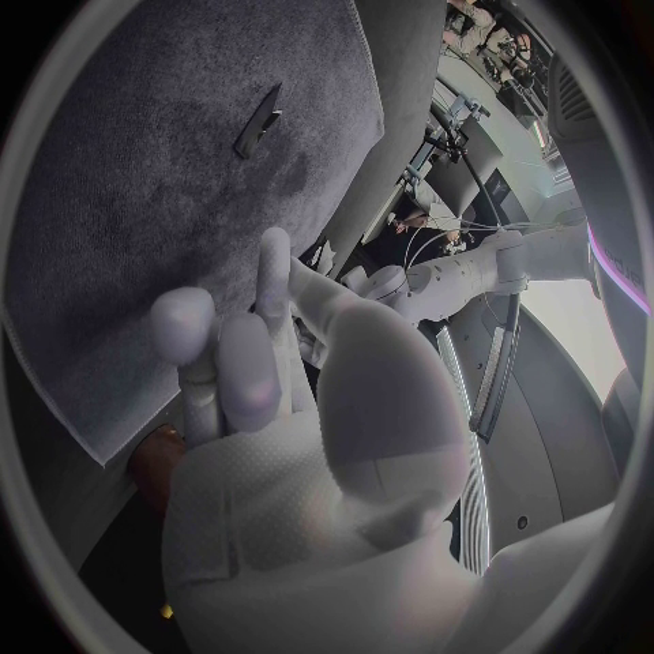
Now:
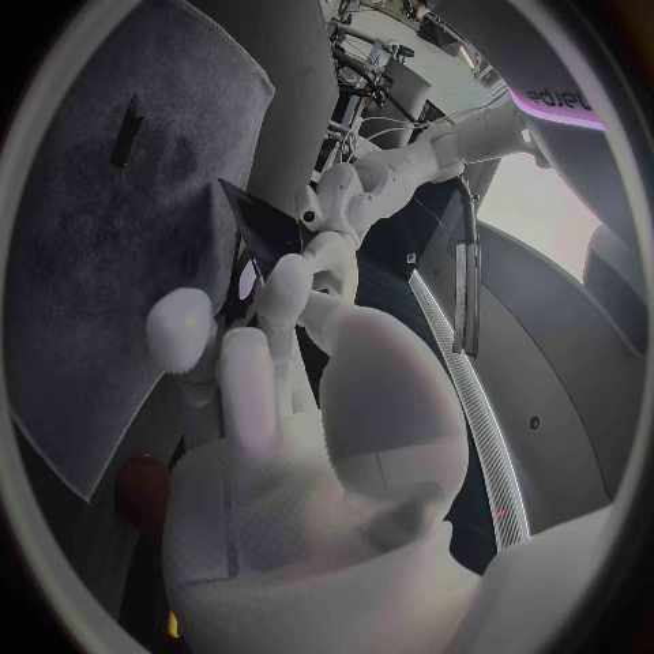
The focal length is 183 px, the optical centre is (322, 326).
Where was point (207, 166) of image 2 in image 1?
[312, 189]
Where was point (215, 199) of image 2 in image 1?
[307, 220]
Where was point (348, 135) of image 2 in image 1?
[415, 178]
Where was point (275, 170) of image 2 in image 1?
[356, 203]
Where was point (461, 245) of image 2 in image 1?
[500, 329]
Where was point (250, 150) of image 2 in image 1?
[347, 182]
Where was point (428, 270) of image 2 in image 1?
[458, 332]
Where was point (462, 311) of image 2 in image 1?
[485, 396]
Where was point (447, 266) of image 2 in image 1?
[478, 336]
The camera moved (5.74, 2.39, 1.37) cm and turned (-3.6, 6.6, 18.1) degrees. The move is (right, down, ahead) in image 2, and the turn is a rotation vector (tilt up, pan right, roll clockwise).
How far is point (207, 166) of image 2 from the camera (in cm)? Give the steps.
Same point in image 1: (312, 189)
Lens distortion: too large to triangulate
Depth ≈ 14.6 cm
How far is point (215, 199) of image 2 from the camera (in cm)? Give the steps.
Same point in image 1: (307, 220)
Lens distortion: too large to triangulate
Depth ≈ 18.5 cm
